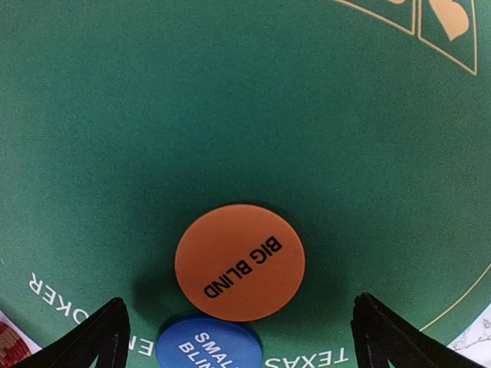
Turn the image upside down: which of the orange disc at (241, 257) or the blue disc at (196, 341) would now appear higher?
=> the blue disc
With y measured upward from the image's bottom edge, which of the blue disc at (196, 341) or the orange disc at (241, 257) comes first when sorting by y ascending?
=> the blue disc
